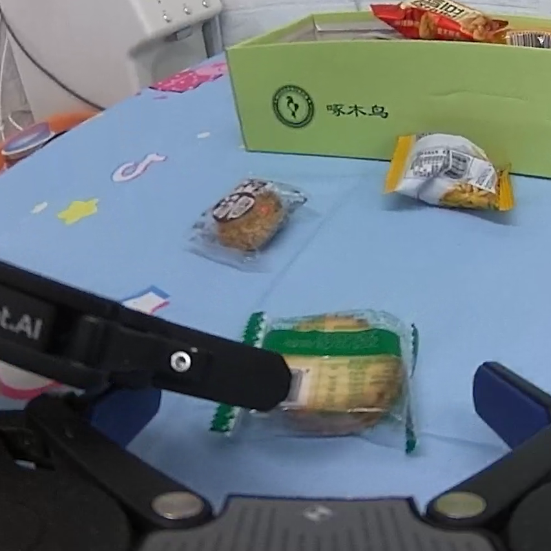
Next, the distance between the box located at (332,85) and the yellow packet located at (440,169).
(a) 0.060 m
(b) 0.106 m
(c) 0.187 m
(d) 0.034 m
(b) 0.106 m
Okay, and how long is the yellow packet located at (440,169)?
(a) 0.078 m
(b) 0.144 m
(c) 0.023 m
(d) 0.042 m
(a) 0.078 m
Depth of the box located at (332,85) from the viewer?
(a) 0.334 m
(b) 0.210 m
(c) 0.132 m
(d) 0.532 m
(a) 0.334 m
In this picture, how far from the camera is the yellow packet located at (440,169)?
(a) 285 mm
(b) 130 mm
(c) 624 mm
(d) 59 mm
(a) 285 mm
